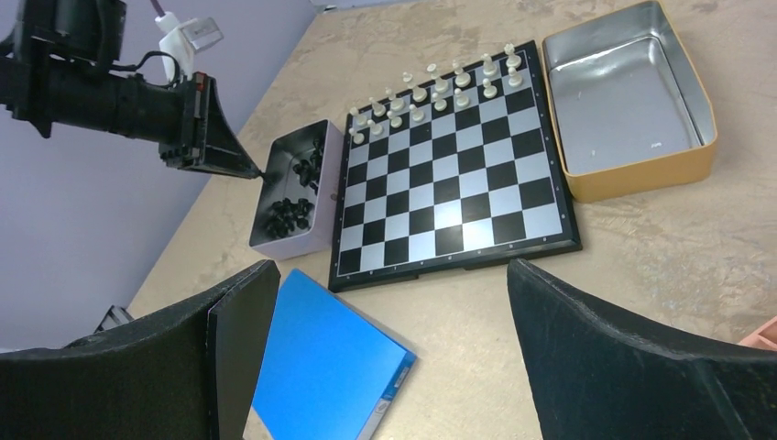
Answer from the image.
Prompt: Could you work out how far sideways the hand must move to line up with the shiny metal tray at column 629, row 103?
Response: Estimate: 24.1 centimetres to the right.

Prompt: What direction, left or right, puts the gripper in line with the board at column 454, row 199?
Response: Pretty sure it's right.

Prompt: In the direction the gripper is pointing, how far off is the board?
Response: It's 21.6 centimetres.

